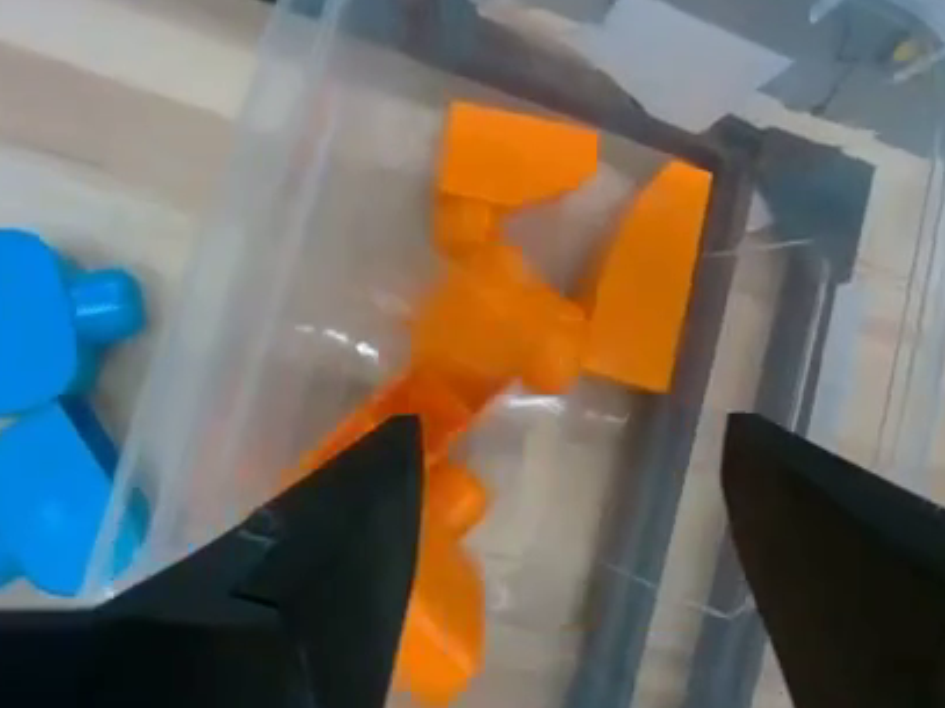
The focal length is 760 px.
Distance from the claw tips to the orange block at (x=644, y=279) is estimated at 21.1 centimeters.
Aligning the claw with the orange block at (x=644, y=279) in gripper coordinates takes 4.1 centimeters to the right and 3.7 centimeters down.
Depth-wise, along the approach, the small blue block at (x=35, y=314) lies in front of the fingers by 14.8 centimeters.
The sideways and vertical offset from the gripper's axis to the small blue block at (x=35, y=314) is 17.7 centimeters to the left and 3.2 centimeters down.
